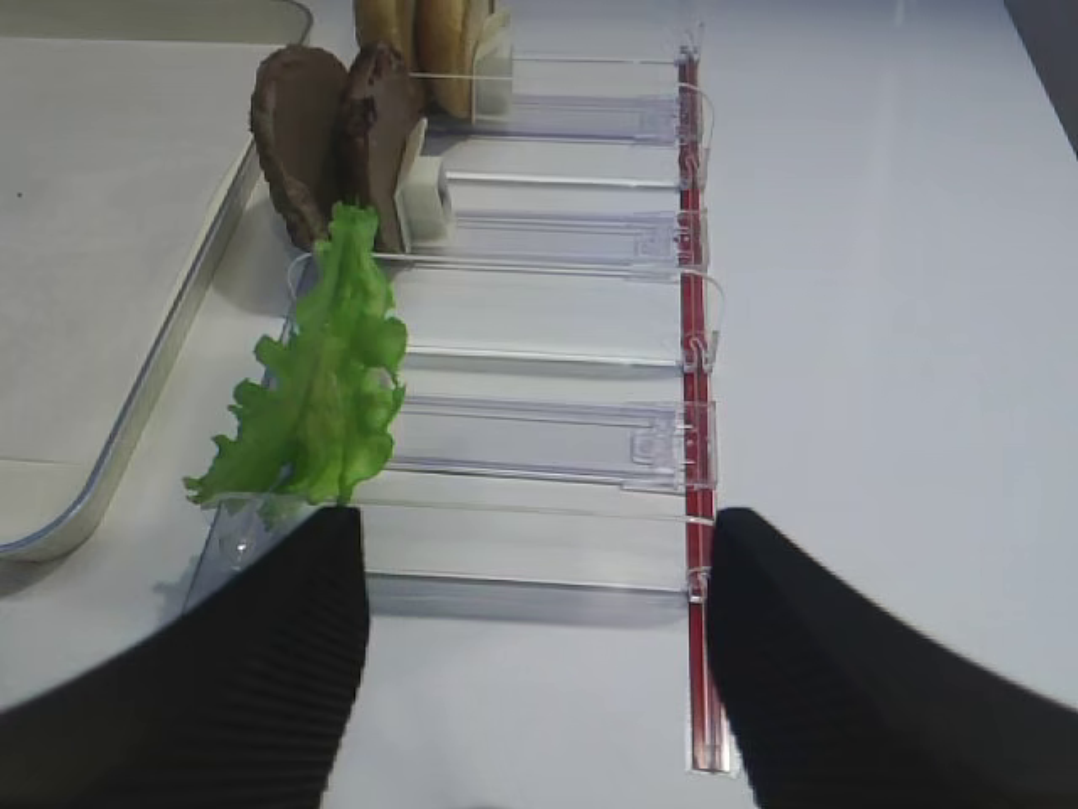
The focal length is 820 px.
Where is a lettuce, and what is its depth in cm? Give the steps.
Position in the image: (322, 390)
Opposite edges: (258, 344), (396, 416)
Apparent span = √((396 − 258)² + (416 − 344)²) = 156 px
Actual span ≈ 4.7 cm
Distance = focal length × actual span ÷ apparent span = 820 × 4.7 ÷ 156 = 24.7 cm
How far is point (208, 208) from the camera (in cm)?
39.4
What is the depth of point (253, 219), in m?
0.39
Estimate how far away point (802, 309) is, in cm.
35.9
